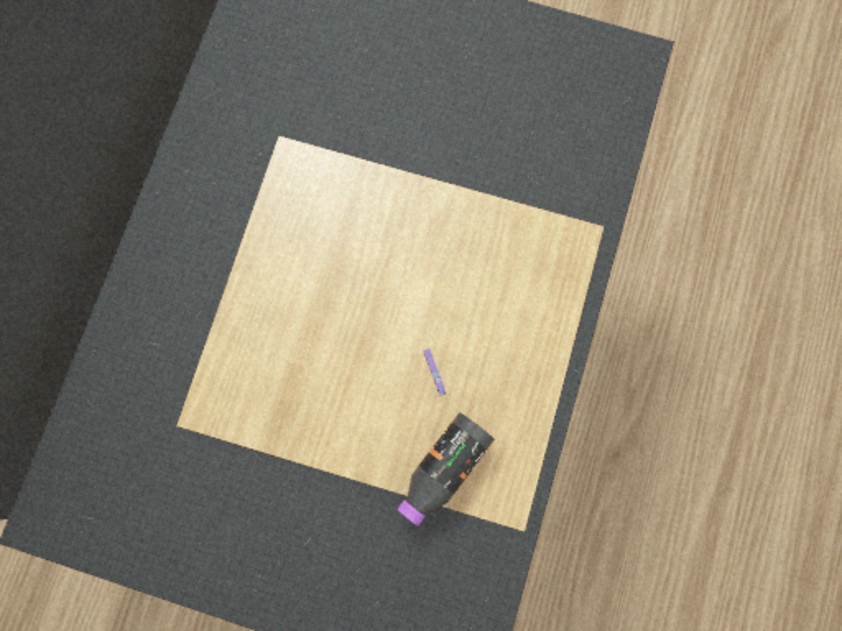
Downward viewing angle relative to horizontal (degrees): 79
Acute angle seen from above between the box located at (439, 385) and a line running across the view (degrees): 69
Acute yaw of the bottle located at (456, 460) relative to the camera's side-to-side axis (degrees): 52
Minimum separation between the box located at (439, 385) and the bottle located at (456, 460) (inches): 1
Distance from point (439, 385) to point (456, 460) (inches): 4
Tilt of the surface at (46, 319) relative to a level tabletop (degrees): 90
